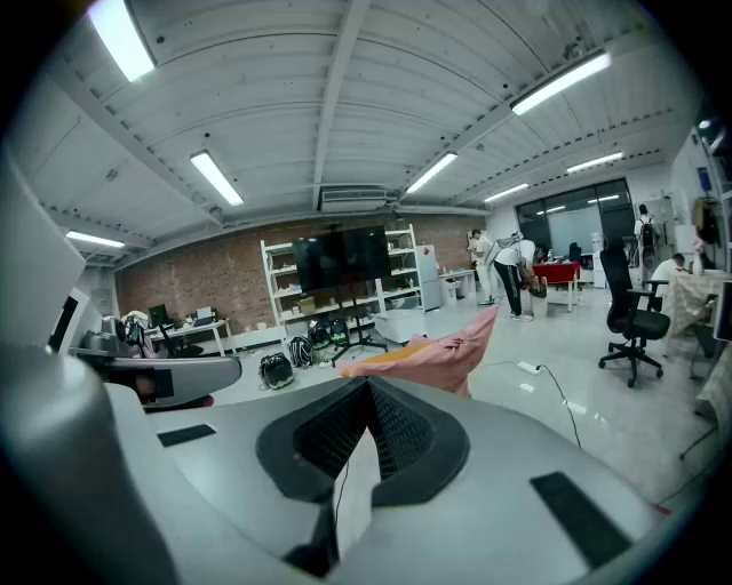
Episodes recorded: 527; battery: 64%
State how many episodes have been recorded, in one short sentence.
527 episodes have been recorded.
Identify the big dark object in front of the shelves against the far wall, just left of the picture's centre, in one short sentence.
It is a large black display screen on a stand.
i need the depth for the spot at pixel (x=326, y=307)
The depth at the spot at pixel (x=326, y=307) is 3.12 metres.
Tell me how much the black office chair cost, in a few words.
Can't tell from the photo.
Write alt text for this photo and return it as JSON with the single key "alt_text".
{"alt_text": "Fisheye view of a bright workshop-style office with a brick wall, shelves, desks and several people in the background, seen over a grey machine body."}
